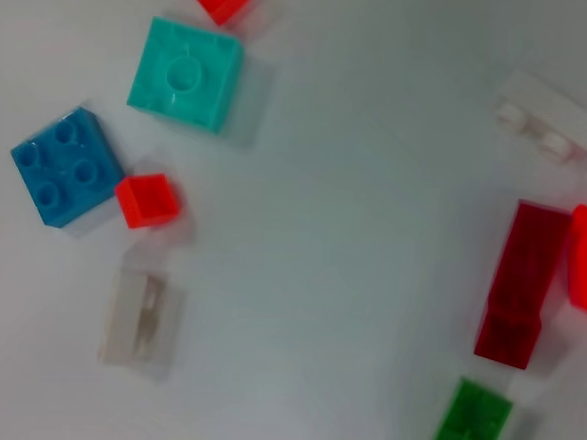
1. Can you tell how far the spot at pixel [453, 224] is from the camera?
0.197m
2. Please report the distance between the lens and the spot at pixel [345, 194].
0.205m
3. How far is the spot at pixel [137, 261] from where the picture was taken?
0.218m
4. The spot at pixel [242, 397]: more than 0.099m from the lens or not? Answer yes or no.
yes
5. Would you say the spot at pixel [176, 428] sits under 0.1m away from the camera? Answer yes or no.
no
